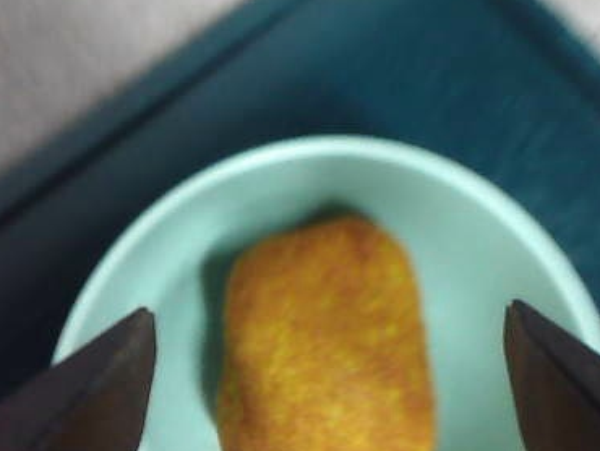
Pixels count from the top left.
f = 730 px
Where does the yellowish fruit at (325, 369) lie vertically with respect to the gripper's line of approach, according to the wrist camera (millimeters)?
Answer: 35 mm down
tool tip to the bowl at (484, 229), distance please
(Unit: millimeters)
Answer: 73 mm
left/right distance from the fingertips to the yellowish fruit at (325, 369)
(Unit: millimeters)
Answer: 3 mm left
